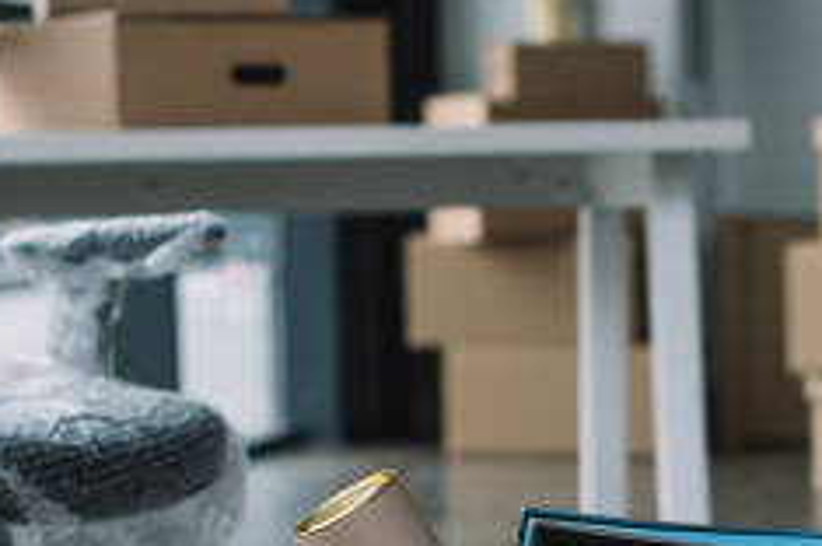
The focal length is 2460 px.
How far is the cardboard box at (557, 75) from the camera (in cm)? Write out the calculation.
Opposite edges: (484, 71), (650, 71)
Physical span ≈ 37.4 cm
Span in pixels = 650 − 484 = 166 px
Distance = focal length × physical span ÷ span in pixels = 2460 × 37.4 ÷ 166 = 554.2 cm
